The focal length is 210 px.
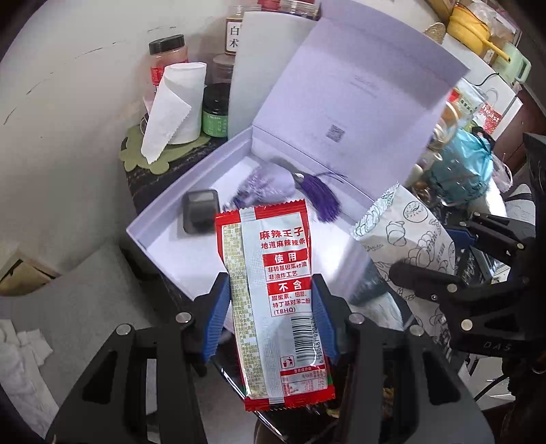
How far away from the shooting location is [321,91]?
265 millimetres

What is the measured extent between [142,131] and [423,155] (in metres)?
0.534

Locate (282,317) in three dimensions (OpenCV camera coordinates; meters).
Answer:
(0.006, 0.052, 0.109)

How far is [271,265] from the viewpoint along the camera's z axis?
0.118 metres

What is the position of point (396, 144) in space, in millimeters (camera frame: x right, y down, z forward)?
(178, -112, 249)

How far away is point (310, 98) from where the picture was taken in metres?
0.274

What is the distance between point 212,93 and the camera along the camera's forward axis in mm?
310

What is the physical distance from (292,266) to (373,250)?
0.080 meters

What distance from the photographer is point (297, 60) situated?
0.261m

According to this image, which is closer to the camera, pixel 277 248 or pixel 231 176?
pixel 277 248

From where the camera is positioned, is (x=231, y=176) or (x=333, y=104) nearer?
(x=333, y=104)

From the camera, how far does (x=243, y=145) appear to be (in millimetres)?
320

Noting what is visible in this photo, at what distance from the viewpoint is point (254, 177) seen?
0.980 ft

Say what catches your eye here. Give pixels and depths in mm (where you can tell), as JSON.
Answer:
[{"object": "dark grey case", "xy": [200, 211], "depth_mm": 255}, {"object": "grey chair seat", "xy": [67, 307]}, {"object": "teal bag", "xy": [457, 167]}, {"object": "purple tassel", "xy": [323, 199], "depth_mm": 317}, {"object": "paper roll", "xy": [174, 106], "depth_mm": 257}, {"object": "open lilac gift box", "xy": [163, 219], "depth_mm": 252}]

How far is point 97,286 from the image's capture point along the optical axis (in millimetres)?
457

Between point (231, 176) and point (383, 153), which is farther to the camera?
point (231, 176)

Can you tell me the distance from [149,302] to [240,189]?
525mm

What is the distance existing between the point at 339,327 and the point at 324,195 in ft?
0.861
